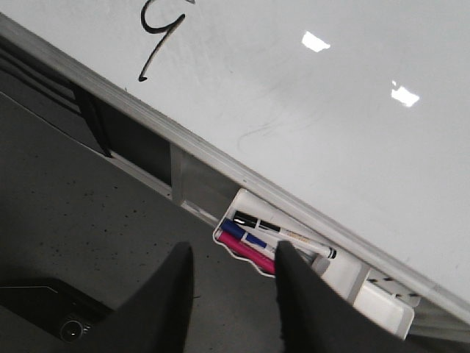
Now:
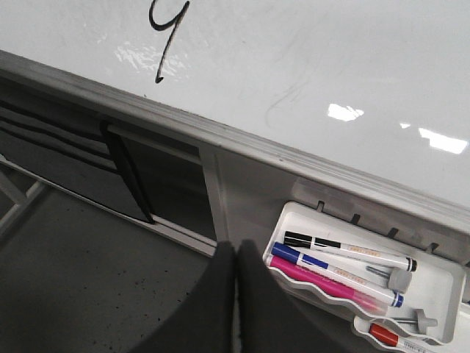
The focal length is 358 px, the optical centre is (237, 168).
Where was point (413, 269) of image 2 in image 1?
[333, 257]
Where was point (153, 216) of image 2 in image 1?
[111, 152]
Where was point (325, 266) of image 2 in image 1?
[264, 245]
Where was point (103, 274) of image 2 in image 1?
[52, 181]
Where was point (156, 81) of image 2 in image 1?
[139, 80]
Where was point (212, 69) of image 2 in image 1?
[197, 85]
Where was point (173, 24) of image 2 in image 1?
[165, 31]
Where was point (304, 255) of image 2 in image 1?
[248, 234]
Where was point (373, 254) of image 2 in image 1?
[304, 241]
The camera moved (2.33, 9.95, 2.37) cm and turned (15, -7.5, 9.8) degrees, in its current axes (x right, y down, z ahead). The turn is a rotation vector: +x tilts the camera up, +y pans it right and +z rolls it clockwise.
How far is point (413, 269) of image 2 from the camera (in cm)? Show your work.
In image 1: (333, 257)
Lens distortion: small
Without the rotation = (333, 257) rotated by (-15, 7.5, -9.8) degrees = (424, 348)
Shift in y = 348 - 269 = 79 px
Pixels from centre = 348 - 168 = 180 px
Depth = (focal length * move down - pixels from centre * move ahead) / shift = (358 * 9.95 - 180 * 2.37) / 79 = (3562.1 - 426.6) / 79 = 3135.5 / 79 = 39.7 cm
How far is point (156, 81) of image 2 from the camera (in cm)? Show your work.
In image 1: (139, 80)
Lens distortion: small
Without the rotation = (139, 80) rotated by (-15, 7.5, -9.8) degrees = (185, 189)
Shift in y = 189 - 81 = 108 px
Pixels from centre = 189 - 168 = 21 px
Depth = (focal length * move down - pixels from centre * move ahead) / shift = (358 * 9.95 - 21 * 2.37) / 108 = (3562.1 - 49.77) / 108 = 3512.33 / 108 = 32.5 cm
